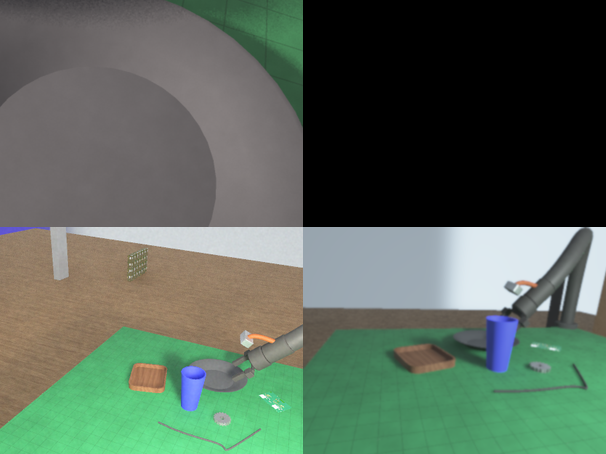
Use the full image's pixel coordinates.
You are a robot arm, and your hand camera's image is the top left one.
Input: Please determine whether the plate at (x=89, y=155) is closer to the camera than point (x=196, y=95). Reply YES or NO.
Output: YES
Input: Distance from point (x=242, y=59) to the plate at (x=89, y=155)? Give it in centimeters.
Output: 9.5 centimeters
Input: Point (x=0, y=199) — depth? Give it in centimeters.
Output: 14.3 centimeters
Input: What's the range from the camera to point (x=74, y=92)? Give it in centimeters.
Output: 17.6 centimeters
Input: Estimate the distance from the camera to point (x=225, y=141). Give it in centimeters.
Output: 17.9 centimeters
Input: Find the distance between point (x=242, y=59) and the camera. Give it in centimeters.
Output: 19.0 centimeters
Input: What's the camera's distance to point (x=22, y=146)? Give it in centimeters.
Output: 15.6 centimeters
Input: Could you check if point (x=288, y=125) is closer to the camera than 30 centimeters? Reply YES or NO.
Output: YES
